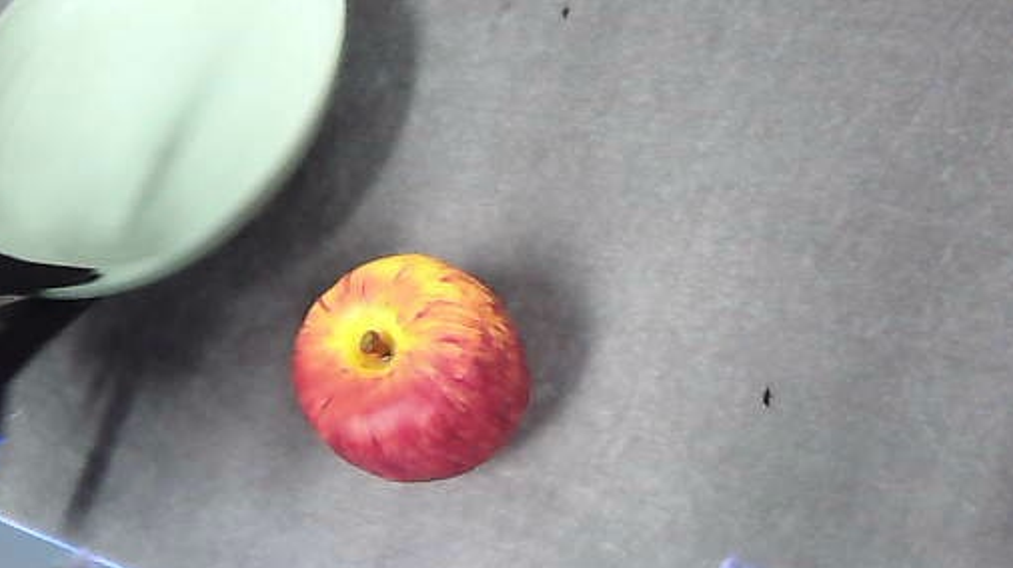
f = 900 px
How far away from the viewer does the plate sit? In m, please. I'd estimate 0.41 metres.
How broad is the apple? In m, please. Roughly 0.07 metres.
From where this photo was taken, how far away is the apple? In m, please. About 0.26 metres from the camera.
